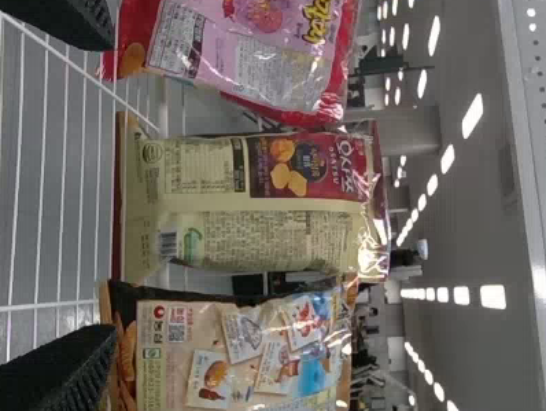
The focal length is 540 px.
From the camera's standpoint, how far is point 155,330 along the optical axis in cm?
40.1

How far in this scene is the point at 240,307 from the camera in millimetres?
421

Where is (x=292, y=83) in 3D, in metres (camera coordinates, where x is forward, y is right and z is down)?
(0.518, 0.020, -0.118)

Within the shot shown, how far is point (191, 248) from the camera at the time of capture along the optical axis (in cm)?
44.0

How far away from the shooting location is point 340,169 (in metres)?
0.490

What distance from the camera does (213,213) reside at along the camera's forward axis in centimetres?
44.7

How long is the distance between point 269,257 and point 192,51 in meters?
0.185

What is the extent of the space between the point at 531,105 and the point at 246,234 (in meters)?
0.297

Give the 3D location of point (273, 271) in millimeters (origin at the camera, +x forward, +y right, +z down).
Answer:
(470, 2, 56)

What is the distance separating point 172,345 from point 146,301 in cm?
3.7

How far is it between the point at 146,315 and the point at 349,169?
0.216m

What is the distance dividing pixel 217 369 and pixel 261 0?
32.8cm

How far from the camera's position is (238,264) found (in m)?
0.455

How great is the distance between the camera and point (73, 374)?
12.2cm

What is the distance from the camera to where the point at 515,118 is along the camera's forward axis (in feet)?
1.614

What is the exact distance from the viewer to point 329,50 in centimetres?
52.3

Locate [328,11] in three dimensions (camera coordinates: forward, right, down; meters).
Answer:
(0.516, 0.054, -0.189)

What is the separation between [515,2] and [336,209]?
0.900 ft
